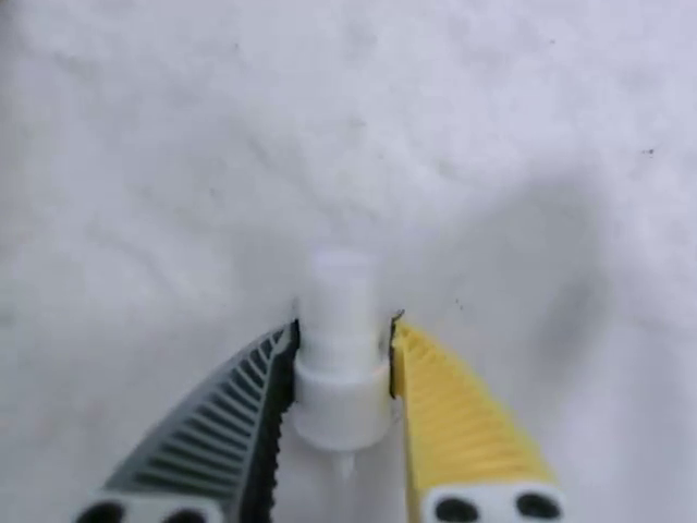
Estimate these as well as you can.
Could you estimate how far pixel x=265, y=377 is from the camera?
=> approximately 4.2 inches
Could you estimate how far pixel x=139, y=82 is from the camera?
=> approximately 4.8 inches
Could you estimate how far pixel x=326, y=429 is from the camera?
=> approximately 4.6 inches
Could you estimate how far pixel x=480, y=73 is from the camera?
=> approximately 5.1 inches
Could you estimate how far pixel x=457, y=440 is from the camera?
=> approximately 3.6 inches
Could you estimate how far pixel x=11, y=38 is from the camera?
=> approximately 4.6 inches
